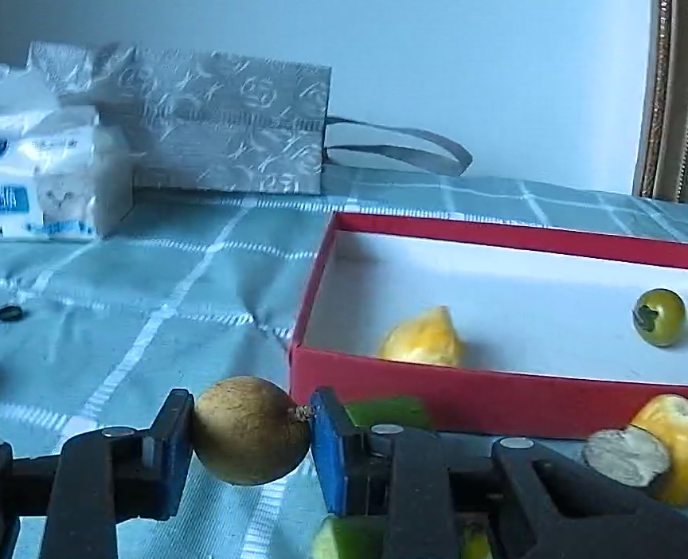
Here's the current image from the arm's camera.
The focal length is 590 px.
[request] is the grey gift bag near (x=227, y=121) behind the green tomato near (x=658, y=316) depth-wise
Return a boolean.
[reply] true
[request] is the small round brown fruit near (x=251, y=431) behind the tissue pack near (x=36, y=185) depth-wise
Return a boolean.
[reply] false
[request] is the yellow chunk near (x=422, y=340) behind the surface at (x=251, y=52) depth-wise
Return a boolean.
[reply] false
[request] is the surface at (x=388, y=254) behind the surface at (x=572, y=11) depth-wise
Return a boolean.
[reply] false
